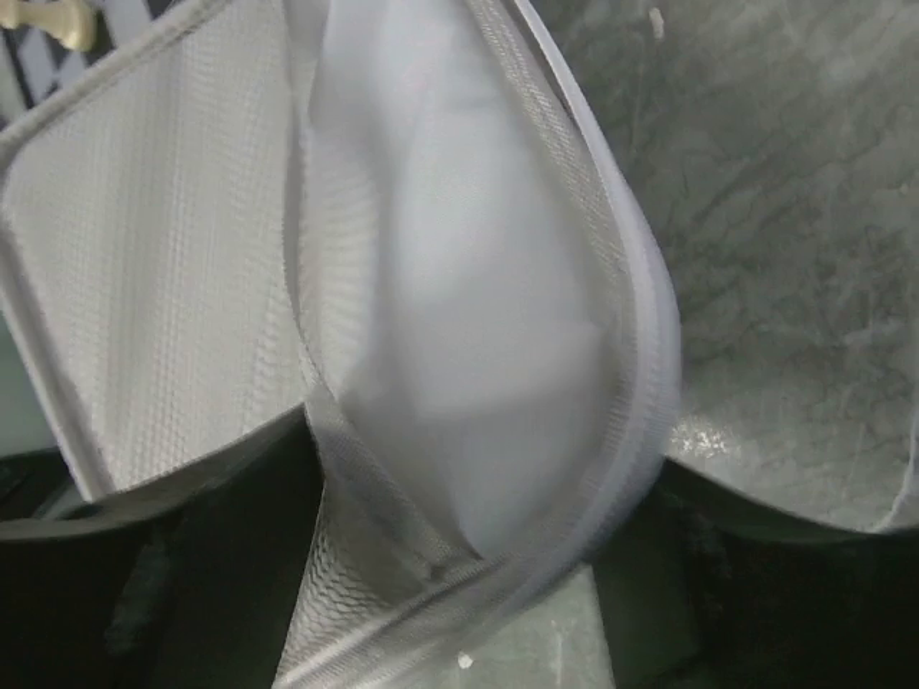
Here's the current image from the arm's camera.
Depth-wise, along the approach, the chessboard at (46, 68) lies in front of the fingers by 26.2cm.
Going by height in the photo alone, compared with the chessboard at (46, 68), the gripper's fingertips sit lower.
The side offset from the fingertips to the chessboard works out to 25.5cm to the left.
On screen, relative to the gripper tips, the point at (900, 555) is lower.
